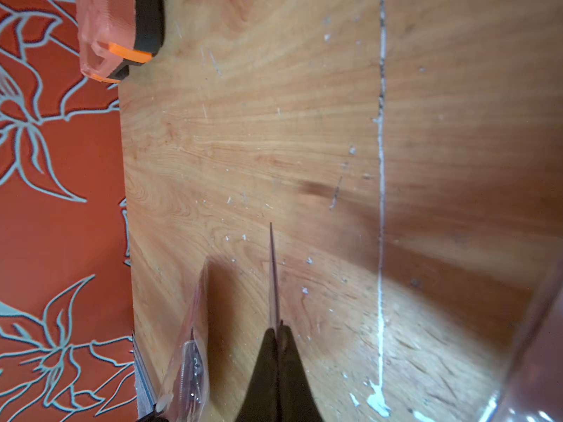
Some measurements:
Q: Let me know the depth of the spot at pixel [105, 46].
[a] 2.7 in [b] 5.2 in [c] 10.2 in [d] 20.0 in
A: [c] 10.2 in
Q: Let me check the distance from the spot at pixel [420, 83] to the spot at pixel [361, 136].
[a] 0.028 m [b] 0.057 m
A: [a] 0.028 m
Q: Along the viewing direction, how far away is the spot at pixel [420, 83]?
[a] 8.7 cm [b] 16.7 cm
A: [a] 8.7 cm
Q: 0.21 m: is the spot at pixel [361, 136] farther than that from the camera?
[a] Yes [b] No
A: [b] No
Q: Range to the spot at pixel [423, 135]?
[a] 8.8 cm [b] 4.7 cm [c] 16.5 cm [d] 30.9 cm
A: [a] 8.8 cm
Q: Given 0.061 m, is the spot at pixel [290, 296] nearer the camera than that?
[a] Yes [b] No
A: [b] No
